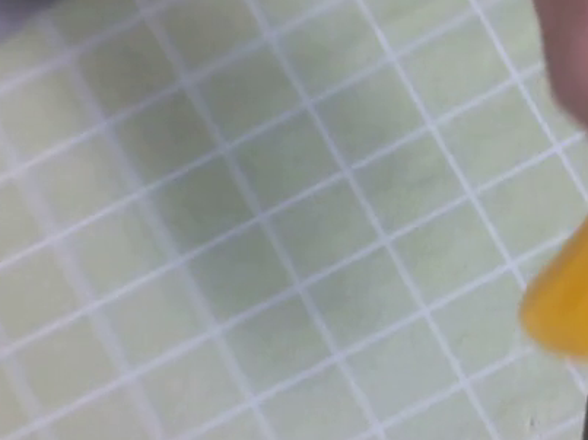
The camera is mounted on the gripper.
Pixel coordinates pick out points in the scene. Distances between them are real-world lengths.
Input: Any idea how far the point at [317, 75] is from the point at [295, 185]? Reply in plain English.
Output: The distance of the point at [317, 75] from the point at [295, 185] is about 5.8 centimetres.
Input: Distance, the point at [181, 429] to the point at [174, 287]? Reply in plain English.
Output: The distance separating the point at [181, 429] and the point at [174, 287] is roughly 7.0 centimetres.
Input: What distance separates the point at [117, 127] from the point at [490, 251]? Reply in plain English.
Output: The distance of the point at [117, 127] from the point at [490, 251] is about 19.8 centimetres.
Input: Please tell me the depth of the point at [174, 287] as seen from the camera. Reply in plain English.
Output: The distance from the camera to the point at [174, 287] is 44.2 centimetres.
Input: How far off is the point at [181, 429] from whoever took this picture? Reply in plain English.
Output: From the look of it, the point at [181, 429] is 42.9 centimetres from the camera.
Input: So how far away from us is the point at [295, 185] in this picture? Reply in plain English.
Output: Along the camera's viewing axis, the point at [295, 185] is 44.4 centimetres out.
